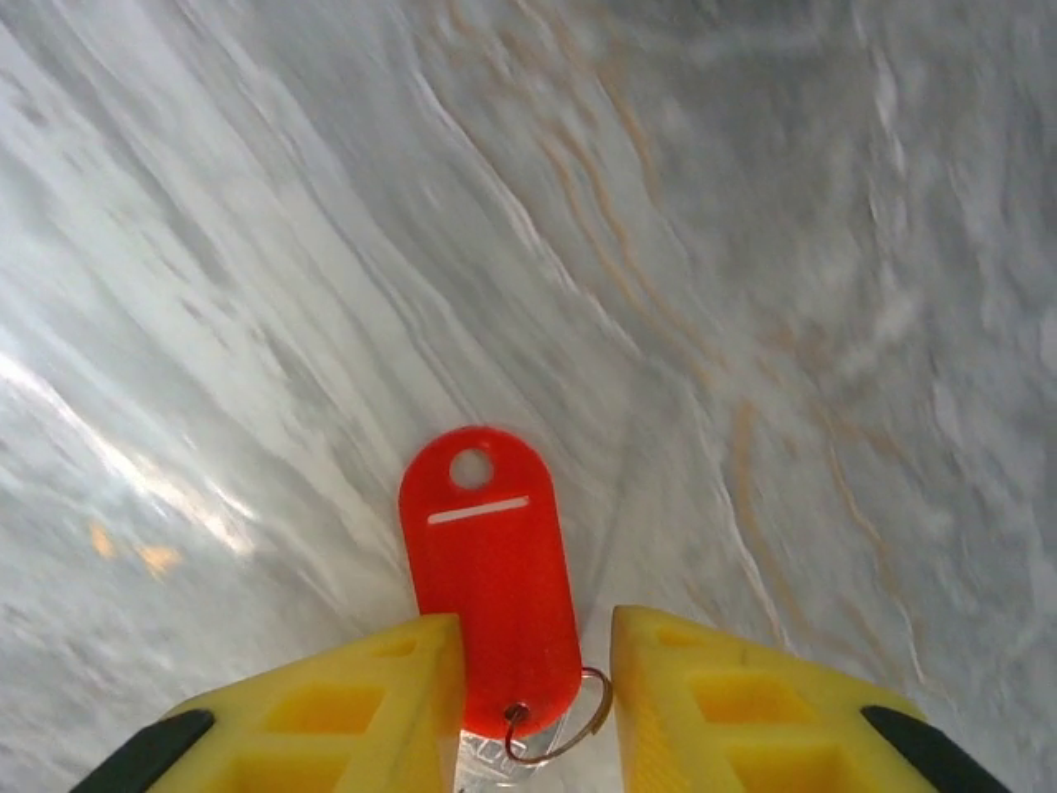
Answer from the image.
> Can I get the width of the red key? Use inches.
about 0.9 inches
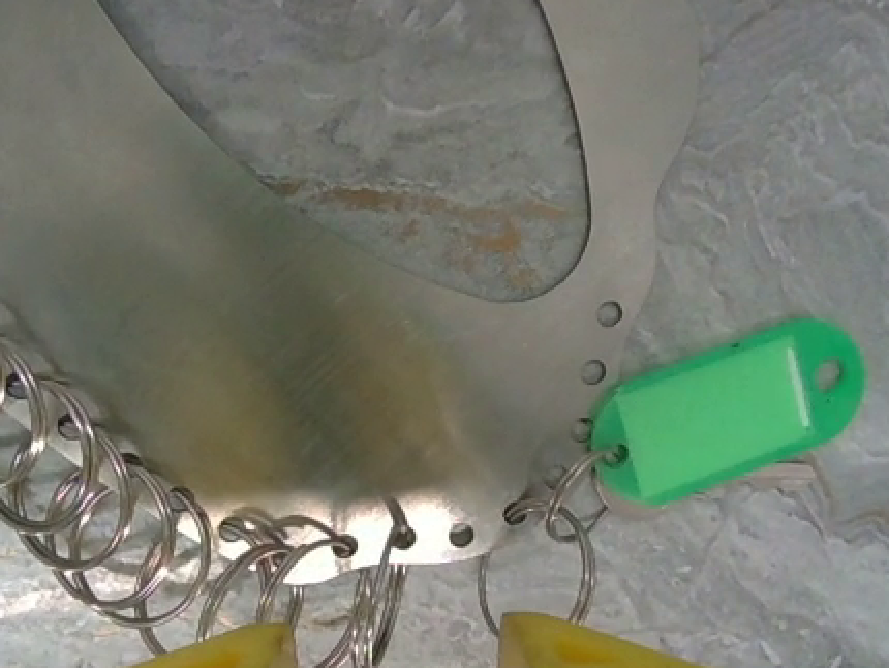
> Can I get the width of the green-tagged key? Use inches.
about 0.9 inches
